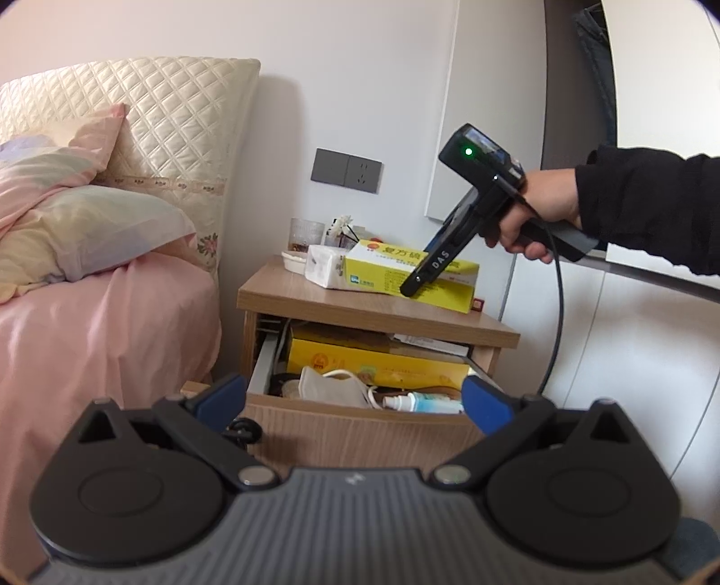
Q1. Guess how far the spot at [606, 87] is from the lens. Round it.
A1. 75 cm

Q2. Would you say the spot at [447, 56] or the spot at [222, 155] is farther from the camera?
A2. the spot at [447, 56]

Q3. Could you estimate how far the spot at [426, 399] is from the camera? Round it.
A3. 43 cm

Q4. Tell me how far into the scene the spot at [294, 128] sits, measured from the camera. Round it.
A4. 75 cm

Q5. Looking at this photo, what's the depth of the spot at [611, 126]? Round it.
A5. 82 cm

Q6. Give me the range from the camera to the spot at [395, 212]. Round it.
A6. 85 cm

